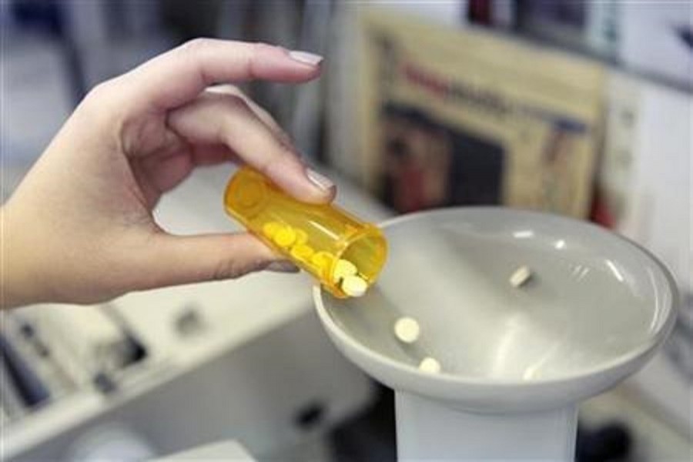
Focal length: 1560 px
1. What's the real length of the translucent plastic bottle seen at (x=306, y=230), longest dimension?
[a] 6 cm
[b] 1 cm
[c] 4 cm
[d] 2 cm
[a] 6 cm
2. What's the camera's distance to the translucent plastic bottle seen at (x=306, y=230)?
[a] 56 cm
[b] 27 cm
[a] 56 cm
